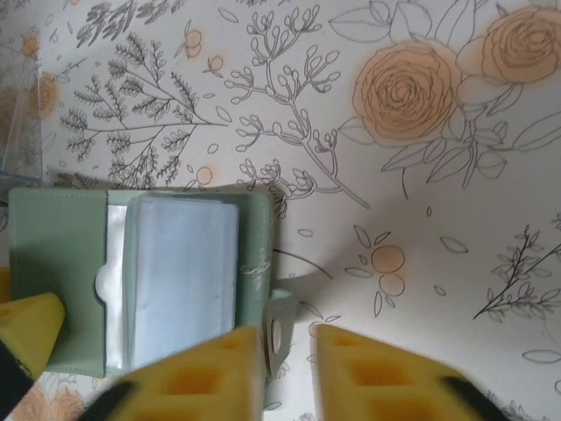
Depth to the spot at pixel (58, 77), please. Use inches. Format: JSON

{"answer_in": 8.4}

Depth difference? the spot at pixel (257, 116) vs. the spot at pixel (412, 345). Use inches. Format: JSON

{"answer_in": 1.1}

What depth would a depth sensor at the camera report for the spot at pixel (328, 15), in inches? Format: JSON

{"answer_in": 5.7}

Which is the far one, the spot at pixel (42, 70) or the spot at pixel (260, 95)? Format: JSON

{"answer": "spot at pixel (42, 70)"}

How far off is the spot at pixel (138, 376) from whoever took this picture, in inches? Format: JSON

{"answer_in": 2.6}

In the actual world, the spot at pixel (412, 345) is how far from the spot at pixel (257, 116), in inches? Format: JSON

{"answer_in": 4.6}

